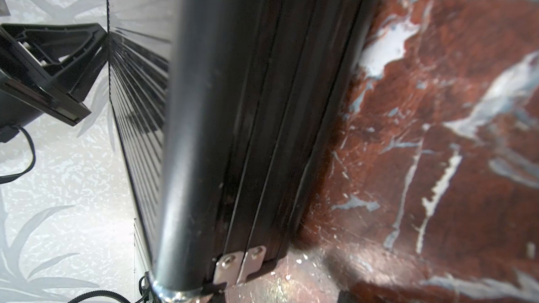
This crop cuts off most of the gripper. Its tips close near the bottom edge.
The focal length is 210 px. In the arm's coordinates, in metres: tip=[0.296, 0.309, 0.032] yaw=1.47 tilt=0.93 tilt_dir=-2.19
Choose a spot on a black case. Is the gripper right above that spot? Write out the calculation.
Black case: pixel (262, 52)
Spot straight below the gripper: (314, 283)
Gap right in the picture ≈ 0.024 m (as if seen from straight overhead; perspective puts the point's pixel left of the landing spot)
Gap up in the picture ≈ 0.084 m
Picture right, in the arm's axes = (cos(yaw), sin(yaw)) = (cos(1.47), sin(1.47)) = (0.101, 0.995)
Picture up, in the arm's axes = (-sin(yaw), cos(yaw)) = (-0.995, 0.101)
Move = gap right · picture right + gap up · picture up = 0.024 · (0.101, 0.995) + 0.084 · (-0.995, 0.101) = (-0.081, 0.032) m
Target = tip + move = (0.296, 0.309) + (-0.081, 0.032) = (0.215, 0.341) m
Distance to move = √((-0.081)² + 0.032²) = 0.087 m
Lined up (within 0.02 m)? 0.087 ≥ 0.02, so no
